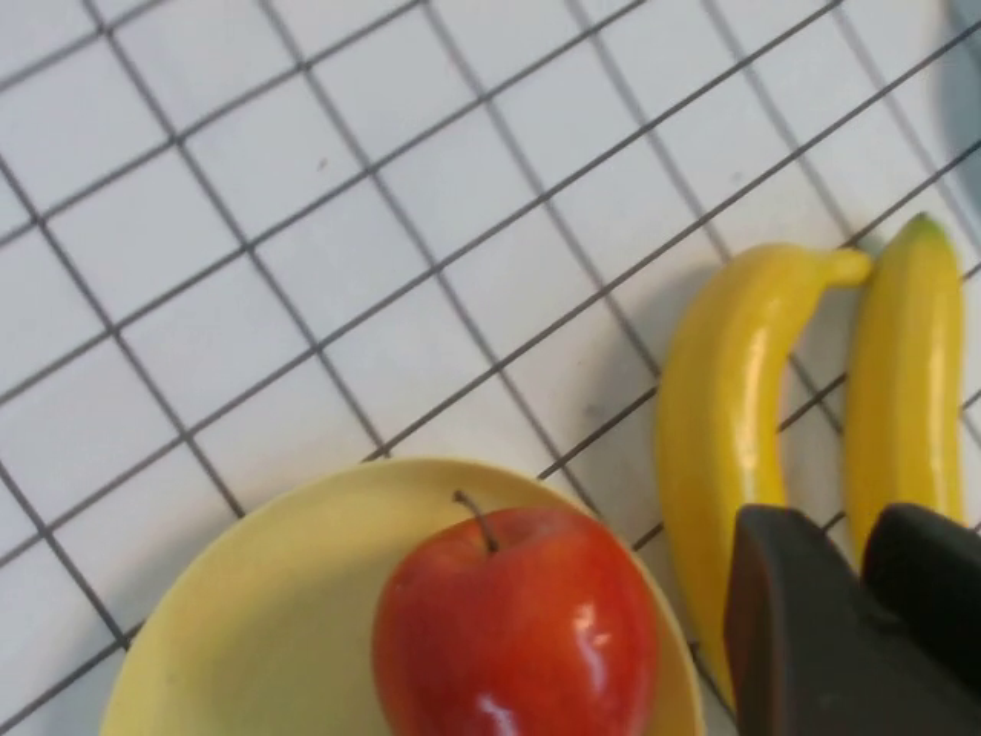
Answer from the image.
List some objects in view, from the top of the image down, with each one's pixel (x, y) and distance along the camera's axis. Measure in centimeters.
1. yellow banana: [905, 368], 32.9 cm
2. yellow banana: [716, 442], 30.0 cm
3. red apple: [523, 621], 24.3 cm
4. yellow plate: [267, 632], 30.6 cm

